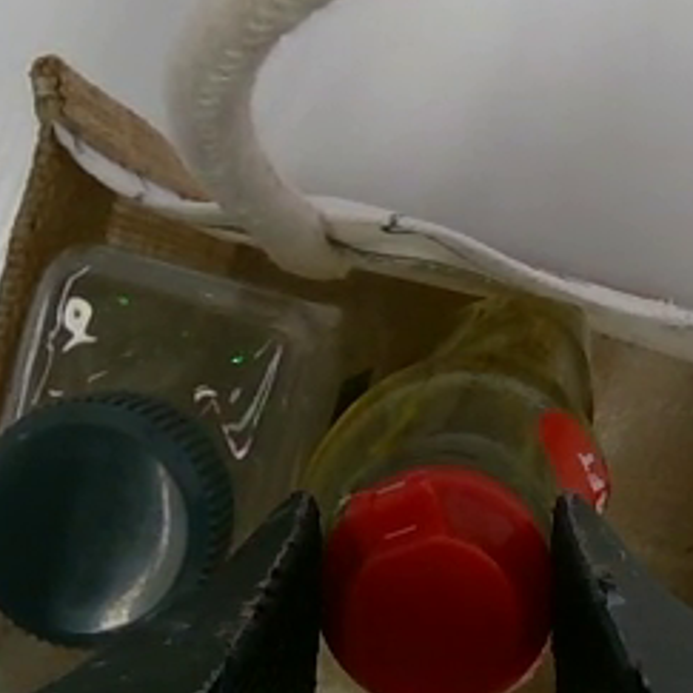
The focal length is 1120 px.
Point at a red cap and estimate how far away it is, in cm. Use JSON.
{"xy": [437, 551], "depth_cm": 12.7}
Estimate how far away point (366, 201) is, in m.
0.329
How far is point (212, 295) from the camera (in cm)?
17.0
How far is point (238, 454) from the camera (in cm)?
16.5
